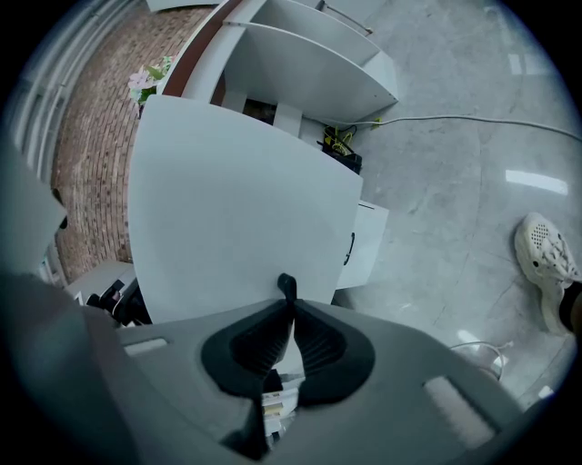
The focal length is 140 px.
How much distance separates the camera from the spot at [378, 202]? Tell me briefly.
The spot at [378, 202] sits 522 mm from the camera.
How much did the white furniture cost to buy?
I can't tell what the furniture cost from a photo.
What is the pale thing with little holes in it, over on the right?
A shoe
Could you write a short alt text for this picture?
Fisheye view from above a gripper, showing white furniture on a shiny grey floor beside a brick-patterned surface.
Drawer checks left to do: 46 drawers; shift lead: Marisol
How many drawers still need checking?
There are 46 drawers left to check.
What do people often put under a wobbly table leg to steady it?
A folded piece of paper or cardboard
